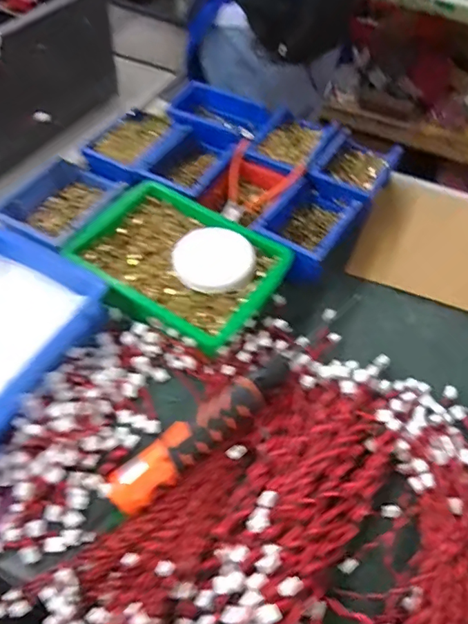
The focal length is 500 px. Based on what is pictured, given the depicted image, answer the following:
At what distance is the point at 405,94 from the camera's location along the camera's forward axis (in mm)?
1719

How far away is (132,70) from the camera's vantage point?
1003 mm

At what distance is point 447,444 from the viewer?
545mm

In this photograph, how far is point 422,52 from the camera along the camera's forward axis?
1691 millimetres

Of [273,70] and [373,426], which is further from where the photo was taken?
[273,70]

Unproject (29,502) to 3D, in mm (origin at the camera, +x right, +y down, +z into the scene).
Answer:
(-205, 191, 496)

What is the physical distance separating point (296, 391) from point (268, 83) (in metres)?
0.786

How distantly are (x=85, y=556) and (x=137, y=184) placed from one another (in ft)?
1.529

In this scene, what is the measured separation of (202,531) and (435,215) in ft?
1.829

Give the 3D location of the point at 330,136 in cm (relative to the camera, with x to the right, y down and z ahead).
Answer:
(15.1, -27.6, 77.8)

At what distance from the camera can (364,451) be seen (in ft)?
1.774

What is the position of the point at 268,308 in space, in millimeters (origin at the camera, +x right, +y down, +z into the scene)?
(47, -5, 675)

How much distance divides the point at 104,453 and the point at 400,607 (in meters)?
0.329

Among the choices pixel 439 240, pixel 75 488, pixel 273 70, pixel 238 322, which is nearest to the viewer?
pixel 75 488

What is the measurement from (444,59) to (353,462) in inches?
63.54

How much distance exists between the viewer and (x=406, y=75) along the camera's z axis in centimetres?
173.6

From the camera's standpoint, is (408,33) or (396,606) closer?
(396,606)

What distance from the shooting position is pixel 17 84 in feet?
2.876

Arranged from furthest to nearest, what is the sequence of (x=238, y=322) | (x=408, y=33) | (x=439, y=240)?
1. (x=408, y=33)
2. (x=439, y=240)
3. (x=238, y=322)

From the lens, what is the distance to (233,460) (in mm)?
531

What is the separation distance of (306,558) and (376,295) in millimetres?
342

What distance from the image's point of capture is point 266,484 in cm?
50.5

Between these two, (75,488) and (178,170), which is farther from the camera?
(178,170)
